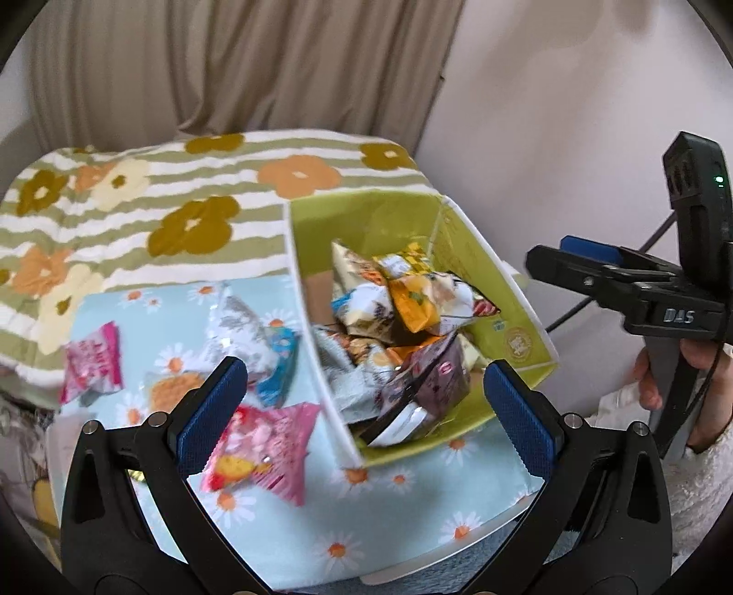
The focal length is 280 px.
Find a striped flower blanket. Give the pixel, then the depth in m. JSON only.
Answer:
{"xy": [183, 201], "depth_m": 0.745}

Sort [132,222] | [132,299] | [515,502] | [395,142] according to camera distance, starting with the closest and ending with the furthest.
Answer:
[515,502] < [132,299] < [132,222] < [395,142]

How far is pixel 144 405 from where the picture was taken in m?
0.25

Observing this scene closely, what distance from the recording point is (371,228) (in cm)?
43.7

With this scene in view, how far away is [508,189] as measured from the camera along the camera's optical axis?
0.91 m

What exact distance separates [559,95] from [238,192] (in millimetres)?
1110

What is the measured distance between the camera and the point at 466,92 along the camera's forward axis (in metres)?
0.99

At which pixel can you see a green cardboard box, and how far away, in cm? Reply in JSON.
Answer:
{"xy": [462, 238], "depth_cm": 40.6}

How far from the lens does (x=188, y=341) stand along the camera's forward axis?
12.80 inches

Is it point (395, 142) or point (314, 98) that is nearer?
point (314, 98)

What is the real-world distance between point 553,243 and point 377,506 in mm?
883

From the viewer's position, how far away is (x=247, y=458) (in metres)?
0.21

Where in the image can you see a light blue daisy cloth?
(284,531)

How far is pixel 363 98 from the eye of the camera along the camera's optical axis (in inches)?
47.60

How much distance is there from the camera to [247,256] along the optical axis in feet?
2.22

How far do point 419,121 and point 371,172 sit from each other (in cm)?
55.1

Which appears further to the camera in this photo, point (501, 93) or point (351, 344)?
point (501, 93)

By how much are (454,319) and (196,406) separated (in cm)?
28.3

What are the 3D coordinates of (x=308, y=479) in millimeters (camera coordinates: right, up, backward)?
(-66, -220, -252)

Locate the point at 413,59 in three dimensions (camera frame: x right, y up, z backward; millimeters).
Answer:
(226, 1084, -1046)
